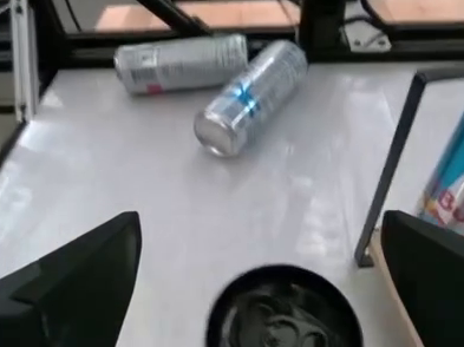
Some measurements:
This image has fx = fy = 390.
Using the gripper's own axes, the move from the fingertips to the canned beverage near <195, 61> is 5 cm to the left, 2 cm up and 37 cm forward.
